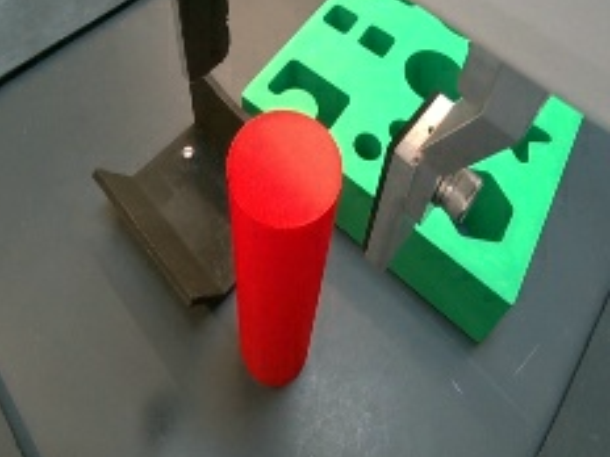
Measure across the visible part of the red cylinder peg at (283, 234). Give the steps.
Real size ≈ 15.0 cm
Edges: (283, 111), (283, 384)
Size in the image = 384 - 111 = 273 px
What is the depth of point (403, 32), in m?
0.377
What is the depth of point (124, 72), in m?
0.421
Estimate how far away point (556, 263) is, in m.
0.329
